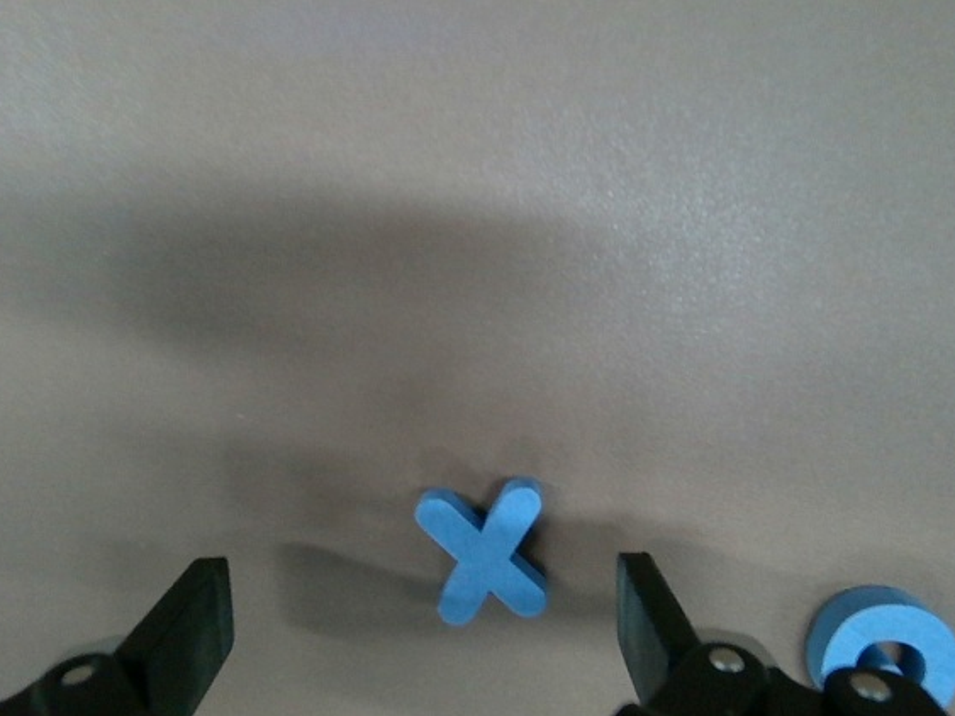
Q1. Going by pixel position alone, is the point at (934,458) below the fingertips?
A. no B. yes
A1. A. no

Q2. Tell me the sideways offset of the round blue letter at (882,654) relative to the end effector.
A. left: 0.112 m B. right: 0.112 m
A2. B. right: 0.112 m

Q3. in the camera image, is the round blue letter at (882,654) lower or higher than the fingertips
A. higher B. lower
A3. B. lower

